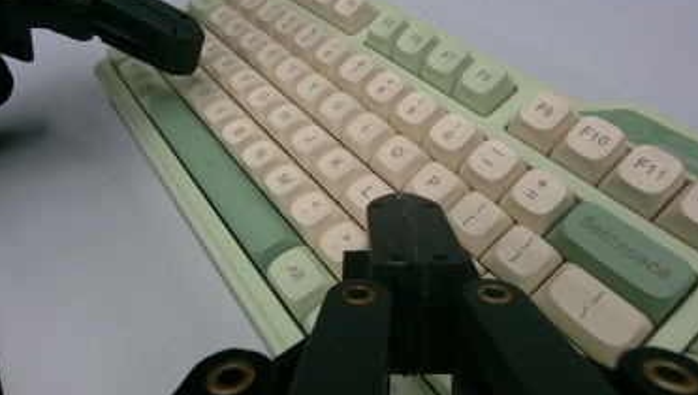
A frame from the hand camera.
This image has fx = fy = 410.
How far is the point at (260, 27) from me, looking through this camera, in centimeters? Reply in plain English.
The distance from the camera to the point at (260, 27) is 22.5 centimeters.

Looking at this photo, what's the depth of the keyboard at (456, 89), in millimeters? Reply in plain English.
In camera coordinates, the keyboard at (456, 89) has a depth of 163 millimeters.

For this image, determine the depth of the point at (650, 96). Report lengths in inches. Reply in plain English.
The point at (650, 96) sits 7.2 inches from the camera.

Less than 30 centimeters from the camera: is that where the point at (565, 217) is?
Yes.

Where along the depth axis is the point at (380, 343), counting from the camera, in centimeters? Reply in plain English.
Seen from the camera, the point at (380, 343) lies at a depth of 5.7 centimeters.

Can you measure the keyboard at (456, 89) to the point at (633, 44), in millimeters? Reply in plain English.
The distance from the keyboard at (456, 89) to the point at (633, 44) is 115 millimeters.

